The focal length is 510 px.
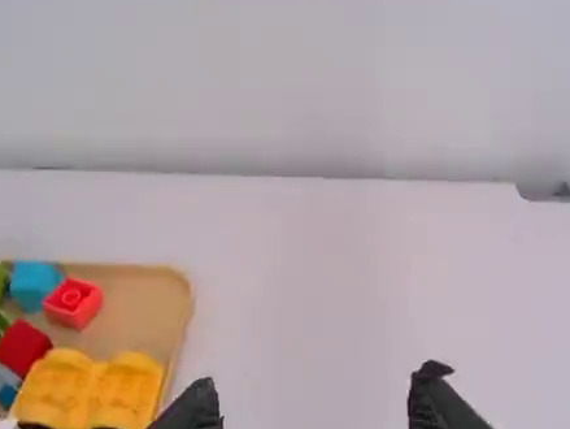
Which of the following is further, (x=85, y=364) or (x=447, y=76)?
(x=447, y=76)

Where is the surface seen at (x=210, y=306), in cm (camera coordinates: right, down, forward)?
(-6.3, 7.9, 43.9)

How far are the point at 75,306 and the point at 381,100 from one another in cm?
35.1

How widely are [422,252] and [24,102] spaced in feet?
1.477

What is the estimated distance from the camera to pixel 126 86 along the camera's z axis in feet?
1.777

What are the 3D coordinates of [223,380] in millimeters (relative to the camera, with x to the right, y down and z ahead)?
(-46, 126, 386)

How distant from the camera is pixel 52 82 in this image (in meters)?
0.544

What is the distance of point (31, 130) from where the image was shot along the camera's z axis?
585mm

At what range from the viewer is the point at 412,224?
513 millimetres

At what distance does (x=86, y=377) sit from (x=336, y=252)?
239 millimetres

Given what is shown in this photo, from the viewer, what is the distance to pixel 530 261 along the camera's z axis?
46.9cm

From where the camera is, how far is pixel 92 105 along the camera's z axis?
55.9 centimetres

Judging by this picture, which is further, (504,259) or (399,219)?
(399,219)

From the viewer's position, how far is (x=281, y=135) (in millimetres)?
568

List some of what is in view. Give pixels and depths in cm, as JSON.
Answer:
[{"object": "red brick", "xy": [21, 345], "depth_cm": 38.1}]

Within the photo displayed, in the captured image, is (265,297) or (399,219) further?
(399,219)

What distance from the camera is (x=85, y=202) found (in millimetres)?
547

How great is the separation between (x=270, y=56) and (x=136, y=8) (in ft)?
0.435
